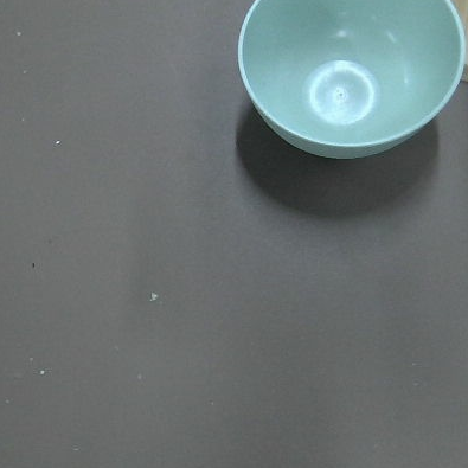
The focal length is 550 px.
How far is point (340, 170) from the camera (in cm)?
37.2
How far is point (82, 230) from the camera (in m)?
0.38
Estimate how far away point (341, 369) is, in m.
0.34
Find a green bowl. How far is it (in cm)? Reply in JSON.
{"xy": [347, 68], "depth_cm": 37.8}
